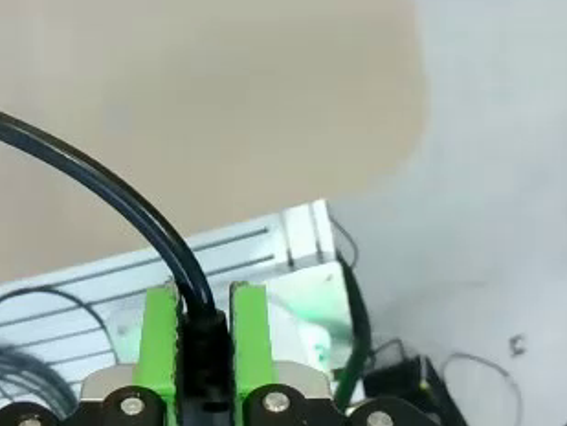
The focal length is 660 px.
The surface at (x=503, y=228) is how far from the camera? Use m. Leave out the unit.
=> 1.621
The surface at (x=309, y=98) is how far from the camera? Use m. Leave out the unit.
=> 0.451
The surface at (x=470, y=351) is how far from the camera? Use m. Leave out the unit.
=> 1.755
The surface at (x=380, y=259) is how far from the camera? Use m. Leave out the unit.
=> 1.595
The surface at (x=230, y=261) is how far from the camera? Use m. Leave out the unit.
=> 0.657
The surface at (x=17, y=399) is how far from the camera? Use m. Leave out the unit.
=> 0.666
